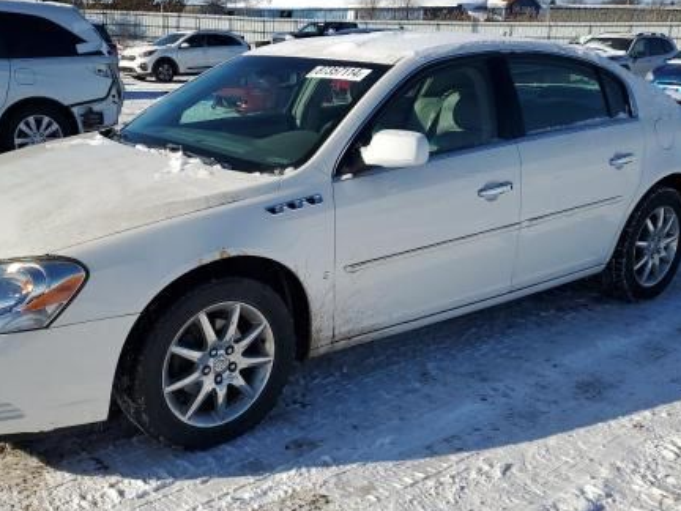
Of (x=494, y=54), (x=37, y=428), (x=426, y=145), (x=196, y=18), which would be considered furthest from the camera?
(x=196, y=18)

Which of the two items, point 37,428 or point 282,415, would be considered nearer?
point 37,428

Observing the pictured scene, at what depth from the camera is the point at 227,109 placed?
177 inches

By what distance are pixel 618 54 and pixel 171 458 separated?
19033 mm

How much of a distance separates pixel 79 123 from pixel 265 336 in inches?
238

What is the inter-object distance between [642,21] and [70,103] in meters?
45.4

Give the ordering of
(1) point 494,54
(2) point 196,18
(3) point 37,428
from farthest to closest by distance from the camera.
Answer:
(2) point 196,18, (1) point 494,54, (3) point 37,428

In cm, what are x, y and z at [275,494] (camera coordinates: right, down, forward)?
(-24, 88, 318)

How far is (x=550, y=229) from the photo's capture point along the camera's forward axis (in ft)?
15.0

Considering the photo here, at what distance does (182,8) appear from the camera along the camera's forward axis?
64.5 metres

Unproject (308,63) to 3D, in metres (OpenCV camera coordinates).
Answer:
(-0.17, -0.97, 4.42)

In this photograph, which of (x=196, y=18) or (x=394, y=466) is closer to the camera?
(x=394, y=466)

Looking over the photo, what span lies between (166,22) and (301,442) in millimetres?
44516

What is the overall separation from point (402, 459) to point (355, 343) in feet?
2.13

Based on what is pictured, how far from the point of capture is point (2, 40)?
833 centimetres

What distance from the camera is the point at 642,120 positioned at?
5166mm

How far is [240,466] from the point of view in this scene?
3.36 meters

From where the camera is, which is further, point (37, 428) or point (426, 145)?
point (426, 145)

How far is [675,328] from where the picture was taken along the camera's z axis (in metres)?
5.00

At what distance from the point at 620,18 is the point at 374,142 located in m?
52.4

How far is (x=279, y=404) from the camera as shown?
387 cm

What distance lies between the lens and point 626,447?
362 cm

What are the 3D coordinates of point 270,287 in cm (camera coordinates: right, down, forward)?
(-29, 13, 352)
